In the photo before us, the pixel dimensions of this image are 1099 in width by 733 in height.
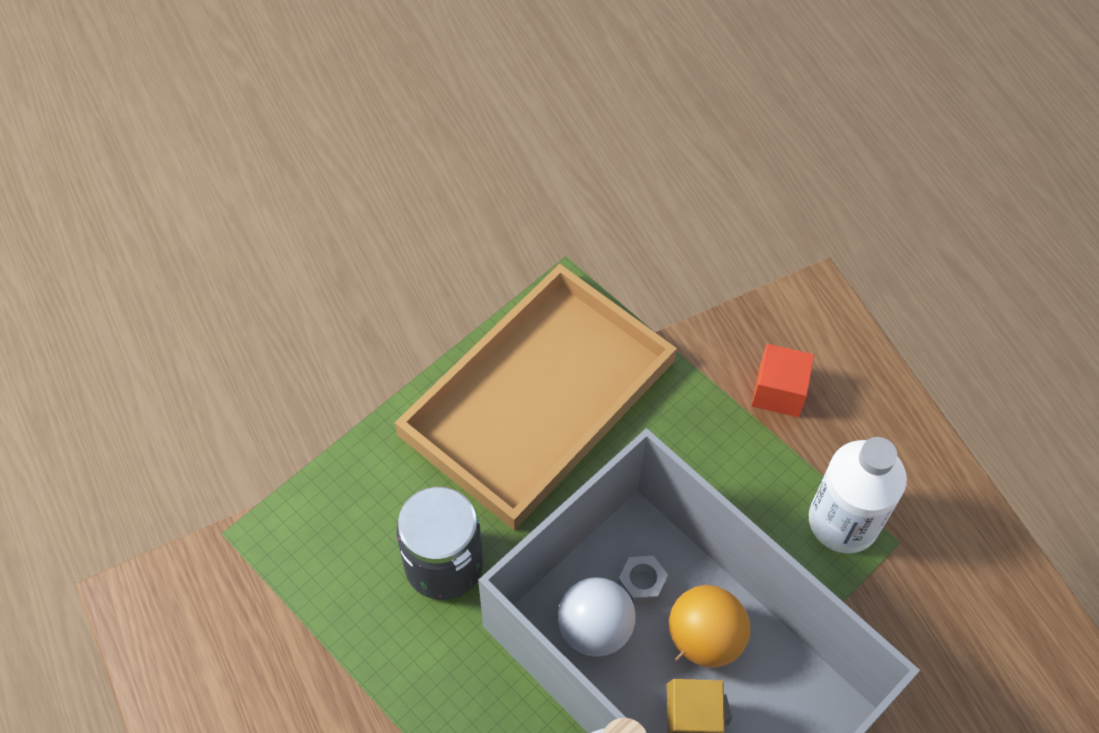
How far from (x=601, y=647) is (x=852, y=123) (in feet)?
5.920

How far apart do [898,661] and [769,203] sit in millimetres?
1613

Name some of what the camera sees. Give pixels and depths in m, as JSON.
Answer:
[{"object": "block", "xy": [783, 380], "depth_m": 1.270}, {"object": "bottle", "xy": [857, 494], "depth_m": 1.142}]

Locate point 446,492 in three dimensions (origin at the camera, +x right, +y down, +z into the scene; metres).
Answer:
(-0.088, 0.108, 1.147)

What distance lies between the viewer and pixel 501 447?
4.195ft

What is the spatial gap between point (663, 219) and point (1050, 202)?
756mm

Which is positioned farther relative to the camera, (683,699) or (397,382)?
(397,382)

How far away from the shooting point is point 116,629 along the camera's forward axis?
119.0 centimetres

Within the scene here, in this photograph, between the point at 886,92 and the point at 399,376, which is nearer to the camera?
the point at 399,376

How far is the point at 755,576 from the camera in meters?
1.174

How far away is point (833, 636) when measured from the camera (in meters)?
1.129

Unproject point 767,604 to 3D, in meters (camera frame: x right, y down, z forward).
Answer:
(0.196, 0.214, 1.195)

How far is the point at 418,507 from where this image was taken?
3.737ft

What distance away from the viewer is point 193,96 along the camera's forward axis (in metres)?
2.687

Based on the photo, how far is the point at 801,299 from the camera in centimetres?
137.0

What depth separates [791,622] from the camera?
118.0cm

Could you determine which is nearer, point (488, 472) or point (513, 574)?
point (513, 574)

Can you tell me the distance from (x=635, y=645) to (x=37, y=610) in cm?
133.6
